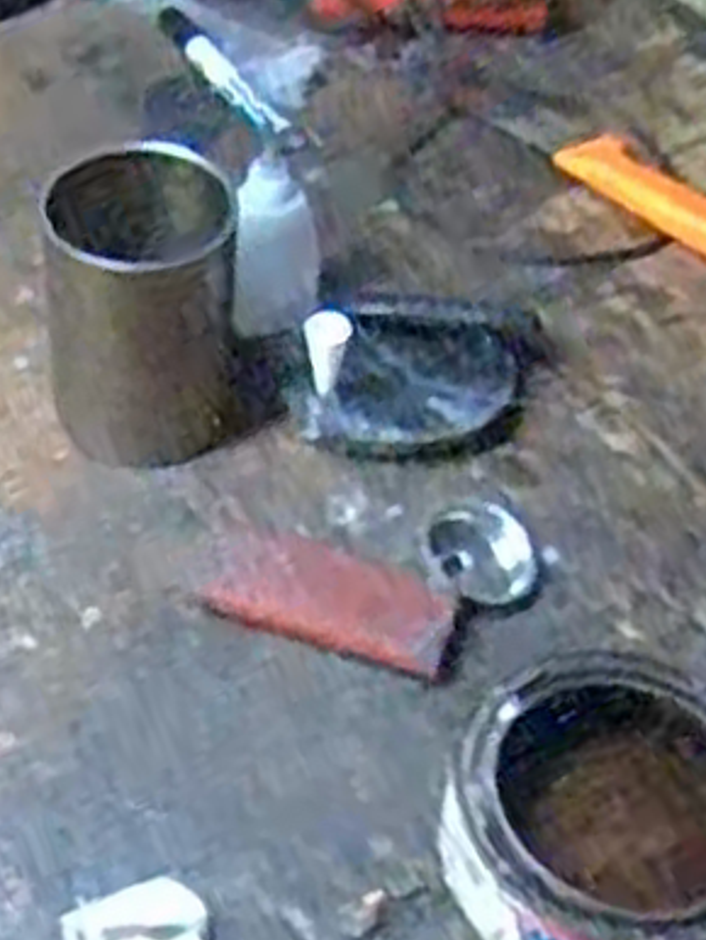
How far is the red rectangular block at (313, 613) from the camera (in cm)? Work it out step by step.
Edge pixels: (214, 561), (453, 636)
Physical size ≈ 9.5 cm
Apparent size = √((453 - 214)² + (636 - 561)²) = 250 px
Focal length ≈ 1610 px
Distance = focal length × physical size / apparent size = 1610 × 9.5 / 250 = 61.2 cm
